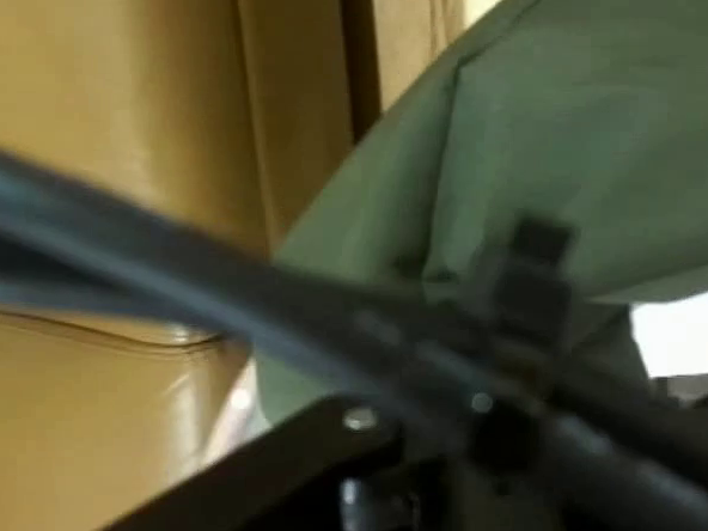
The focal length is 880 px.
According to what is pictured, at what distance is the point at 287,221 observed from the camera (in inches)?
37.94

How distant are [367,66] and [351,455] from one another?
106.0 cm

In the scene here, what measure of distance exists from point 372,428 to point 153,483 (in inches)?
33.16

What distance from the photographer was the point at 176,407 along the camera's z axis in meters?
0.857

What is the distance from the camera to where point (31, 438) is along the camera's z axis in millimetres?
1000

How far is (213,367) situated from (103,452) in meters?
0.190

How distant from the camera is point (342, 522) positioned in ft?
0.397

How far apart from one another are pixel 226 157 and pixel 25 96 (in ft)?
0.659

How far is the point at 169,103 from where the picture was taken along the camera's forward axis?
80.6 cm

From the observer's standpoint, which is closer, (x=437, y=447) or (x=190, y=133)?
(x=437, y=447)

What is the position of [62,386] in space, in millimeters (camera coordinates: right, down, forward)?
(-315, 131, 938)

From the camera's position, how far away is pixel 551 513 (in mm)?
95

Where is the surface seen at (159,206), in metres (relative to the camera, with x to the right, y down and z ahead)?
(-0.184, -0.056, 0.825)

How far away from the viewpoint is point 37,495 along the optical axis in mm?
1027

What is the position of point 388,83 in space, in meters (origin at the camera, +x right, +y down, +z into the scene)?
(0.043, -0.237, 1.144)

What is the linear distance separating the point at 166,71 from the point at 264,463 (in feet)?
2.416

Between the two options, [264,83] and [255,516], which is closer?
[255,516]

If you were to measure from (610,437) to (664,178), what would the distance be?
11.5cm

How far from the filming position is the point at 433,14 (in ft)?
3.512

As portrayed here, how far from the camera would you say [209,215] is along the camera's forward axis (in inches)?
33.56
